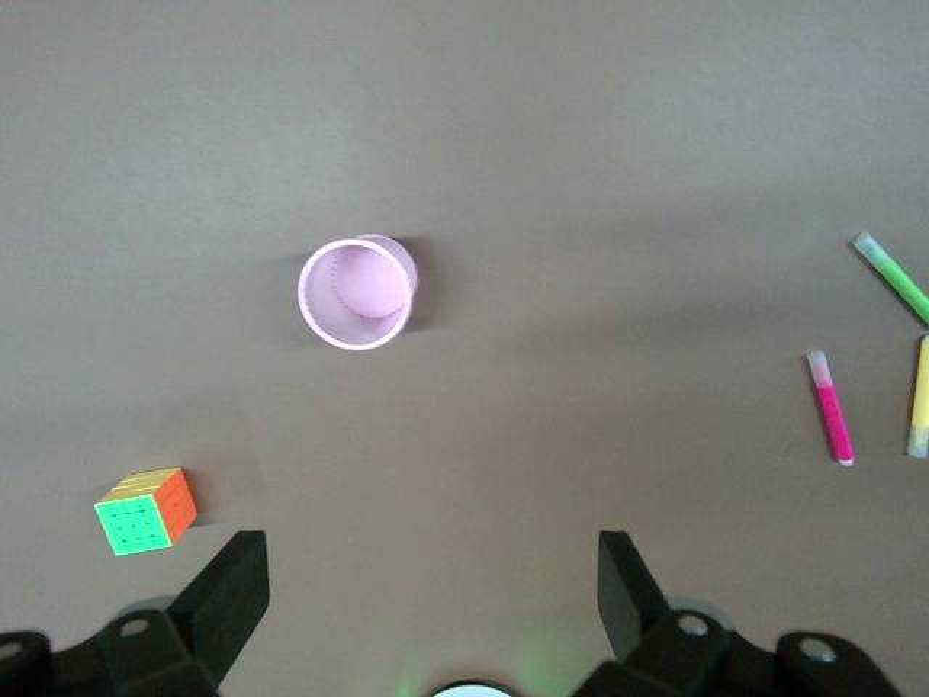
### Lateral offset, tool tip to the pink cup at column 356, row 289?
Left by 9.7 cm

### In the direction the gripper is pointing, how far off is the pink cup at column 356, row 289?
Around 38.2 cm

